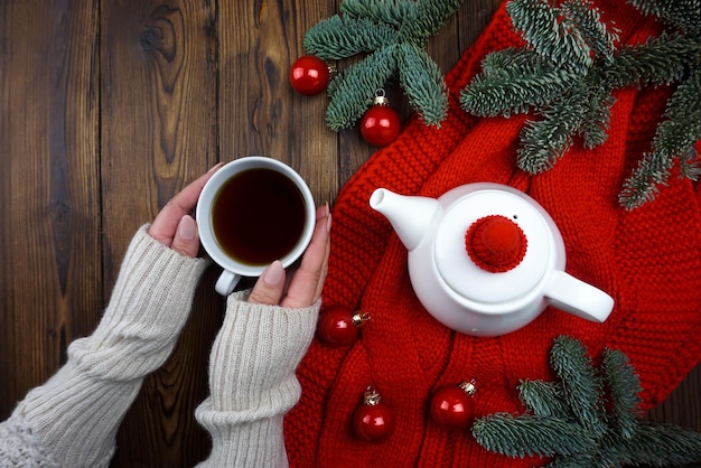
Question: What's nearer the camera in this picture, the teapot lid or the white ceramic cup?
Answer: The teapot lid

Question: How far does the white teapot lie from the point of view of this shot (mm)? Write numbers in words.
Answer: Five hundred fifty-five millimetres

Question: Along the viewing direction, how far away is the small red bauble at (x=373, y=418) (mm)? Write numbers in words.
Answer: Six hundred forty-seven millimetres

Question: Measure the straight-line distance from the white ceramic cup at (x=208, y=224) to the red christmas ball ornament at (x=380, y=122). (Unit: mm) Write numbers in words.
Answer: One hundred sixty-nine millimetres

Question: What's the distance from my viewpoint to the red christmas ball ornament at (x=380, y=122) (mm)? Write numbers in words.
Answer: Six hundred fifty-six millimetres

